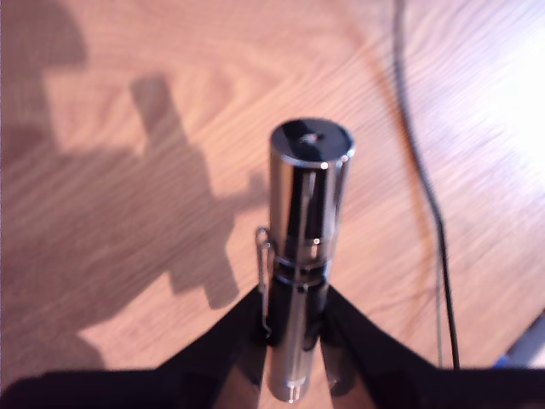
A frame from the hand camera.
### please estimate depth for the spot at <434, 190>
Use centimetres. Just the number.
27.8

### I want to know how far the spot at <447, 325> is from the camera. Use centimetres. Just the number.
29.4

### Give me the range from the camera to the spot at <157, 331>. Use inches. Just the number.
7.0

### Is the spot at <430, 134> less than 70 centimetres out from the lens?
Yep.

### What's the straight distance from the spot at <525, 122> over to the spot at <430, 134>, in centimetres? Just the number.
12.5

